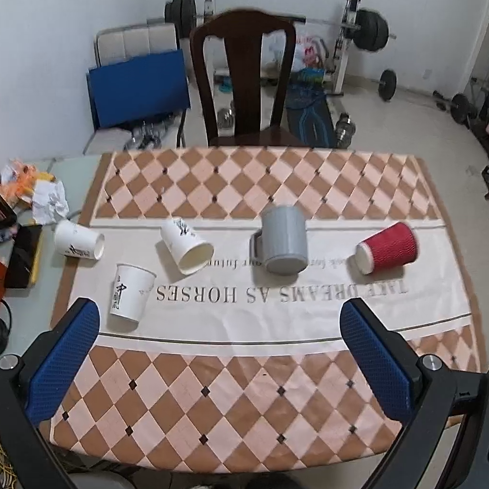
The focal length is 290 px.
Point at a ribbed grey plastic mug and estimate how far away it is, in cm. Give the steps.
Position in the image: (280, 244)
Edges: (279, 206), (279, 274)
Size in the image = 274 - 206 = 68 px
Physical size ≈ 12.2 cm
Distance from the camera = focal length × physical size / size in the image = 290 × 12.2 / 68 = 52.0 cm
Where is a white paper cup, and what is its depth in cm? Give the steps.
Position in the image: (192, 253)
Edges: (174, 218), (201, 268)
Size in the image = √((201 - 174)² + (268 - 218)²) = 57 px
Physical size ≈ 10.8 cm
Distance from the camera = focal length × physical size / size in the image = 290 × 10.8 / 57 = 54.9 cm
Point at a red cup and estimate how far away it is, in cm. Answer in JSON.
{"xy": [388, 249], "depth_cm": 47.0}
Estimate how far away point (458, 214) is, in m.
1.441
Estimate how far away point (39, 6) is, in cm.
68.0
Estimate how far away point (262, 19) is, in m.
0.926
